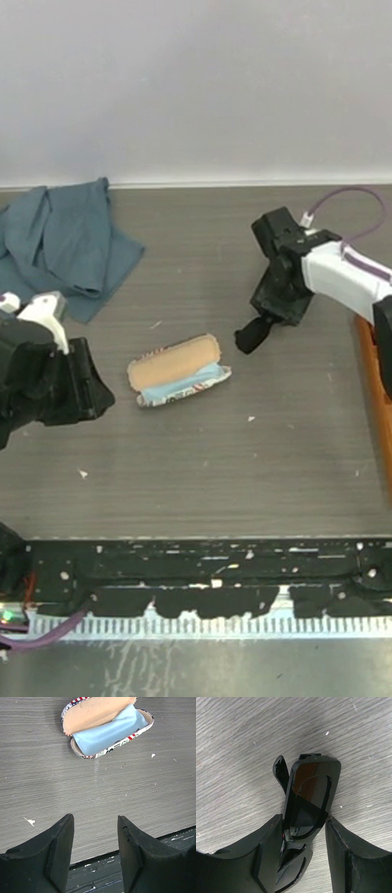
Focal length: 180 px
**Question:** Robot, is the glossy black dark-lensed sunglasses located at column 312, row 793 under 0.73 inches from your finger tips?
**Answer:** No.

